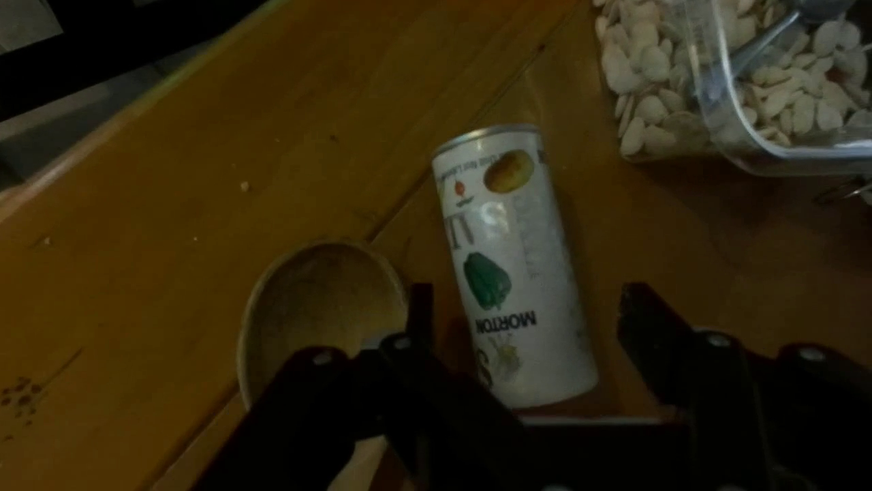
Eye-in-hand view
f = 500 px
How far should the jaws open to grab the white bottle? 1.5 inches
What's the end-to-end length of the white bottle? 3.5 inches
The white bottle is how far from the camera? 6.1 inches
